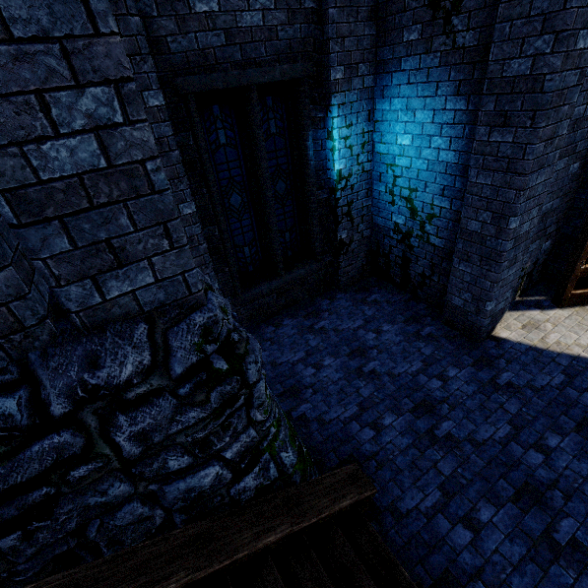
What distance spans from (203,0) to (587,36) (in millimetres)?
4686

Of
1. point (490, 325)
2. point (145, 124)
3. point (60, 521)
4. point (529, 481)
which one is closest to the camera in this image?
point (145, 124)

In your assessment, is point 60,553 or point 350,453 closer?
point 60,553

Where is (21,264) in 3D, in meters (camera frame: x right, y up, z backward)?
(-1.61, 0.18, -1.85)

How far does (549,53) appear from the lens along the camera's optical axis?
3.50 meters

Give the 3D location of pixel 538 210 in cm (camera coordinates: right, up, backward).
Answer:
(370, 127, -477)

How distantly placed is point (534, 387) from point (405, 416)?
6.95 feet

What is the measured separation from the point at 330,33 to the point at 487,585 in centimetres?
742

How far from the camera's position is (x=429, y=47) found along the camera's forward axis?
15.8 ft

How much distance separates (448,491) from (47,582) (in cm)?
401

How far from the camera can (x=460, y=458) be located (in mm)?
4235

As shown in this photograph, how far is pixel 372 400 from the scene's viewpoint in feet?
16.8

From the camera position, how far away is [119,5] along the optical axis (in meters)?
3.55

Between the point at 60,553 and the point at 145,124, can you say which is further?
the point at 60,553

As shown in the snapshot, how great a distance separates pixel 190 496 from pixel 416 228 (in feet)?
19.2

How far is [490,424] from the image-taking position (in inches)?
180

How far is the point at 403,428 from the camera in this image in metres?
4.66

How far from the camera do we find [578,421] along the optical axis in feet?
14.7

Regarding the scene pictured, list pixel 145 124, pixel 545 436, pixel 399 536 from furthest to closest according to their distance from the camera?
1. pixel 545 436
2. pixel 399 536
3. pixel 145 124

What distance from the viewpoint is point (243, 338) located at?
266 centimetres

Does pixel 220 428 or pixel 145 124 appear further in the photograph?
pixel 220 428

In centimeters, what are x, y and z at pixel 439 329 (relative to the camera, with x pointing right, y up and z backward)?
(288, -70, -626)

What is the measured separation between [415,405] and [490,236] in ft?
9.38
